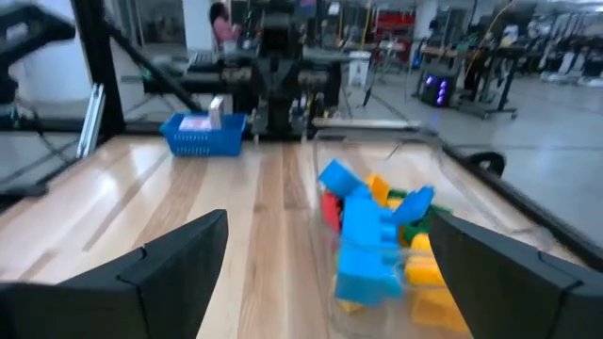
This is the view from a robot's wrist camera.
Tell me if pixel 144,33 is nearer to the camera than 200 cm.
No
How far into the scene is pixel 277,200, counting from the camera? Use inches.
18.4 in, roughly.
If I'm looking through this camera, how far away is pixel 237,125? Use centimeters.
Around 67.0 cm.
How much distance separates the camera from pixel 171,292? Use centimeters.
Roughly 7.0 cm from the viewpoint.
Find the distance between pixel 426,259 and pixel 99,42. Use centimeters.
69.2 cm
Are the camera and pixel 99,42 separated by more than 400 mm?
Yes
